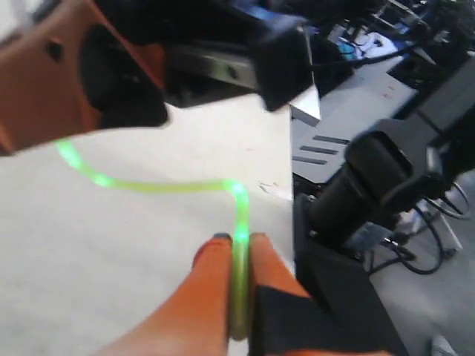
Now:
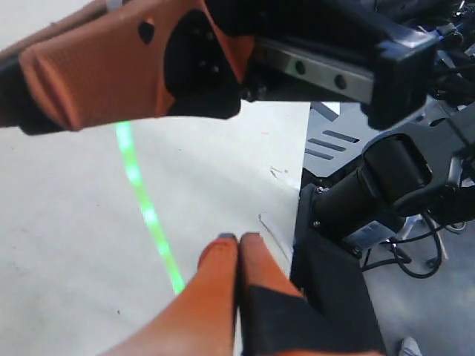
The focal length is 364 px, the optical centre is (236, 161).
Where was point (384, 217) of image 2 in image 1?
[376, 217]
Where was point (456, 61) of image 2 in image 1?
[429, 51]
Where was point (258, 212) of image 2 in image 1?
[253, 230]
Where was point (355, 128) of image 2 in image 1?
[343, 130]
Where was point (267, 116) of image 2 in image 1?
[250, 134]
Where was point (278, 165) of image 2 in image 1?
[267, 179]
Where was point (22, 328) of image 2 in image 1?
out of view
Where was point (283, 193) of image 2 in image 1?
[276, 206]
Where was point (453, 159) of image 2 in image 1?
[429, 148]
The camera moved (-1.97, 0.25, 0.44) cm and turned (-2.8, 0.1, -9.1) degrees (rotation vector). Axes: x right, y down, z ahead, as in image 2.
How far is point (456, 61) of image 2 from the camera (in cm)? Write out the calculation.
In image 1: (429, 51)
Lens distortion: small
With the camera's turn undone = (429, 51) rotated by (2.8, -0.1, 9.1) degrees = (447, 64)
Parallax in x = 447 − 456 = -9 px, too small to triangulate
Depth ≈ 120.1 cm
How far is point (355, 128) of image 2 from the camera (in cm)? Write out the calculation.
In image 1: (343, 130)
Lens distortion: small
With the camera's turn undone = (343, 130) rotated by (2.8, -0.1, 9.1) degrees = (348, 129)
Parallax in x = 348 − 355 = -7 px, too small to triangulate
Depth ≈ 118.0 cm
